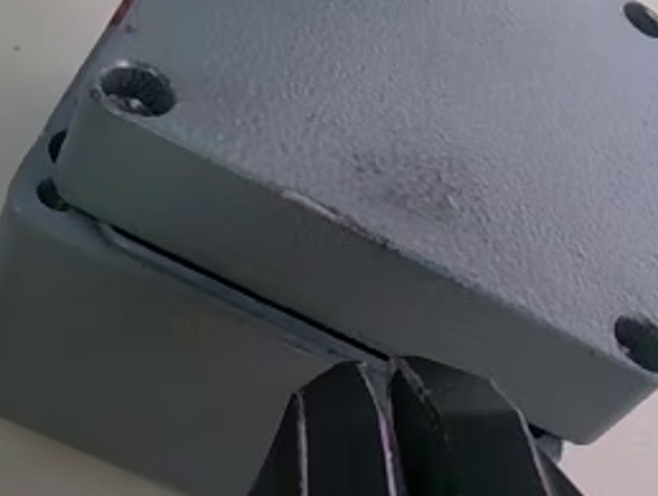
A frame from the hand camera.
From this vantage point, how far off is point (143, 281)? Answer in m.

0.113

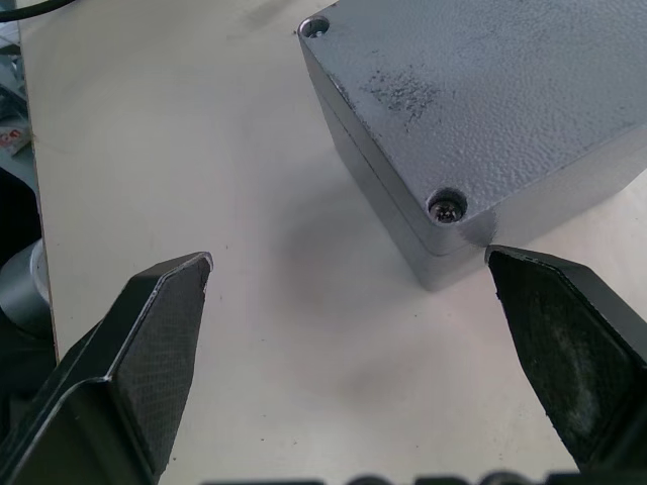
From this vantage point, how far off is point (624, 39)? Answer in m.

0.092

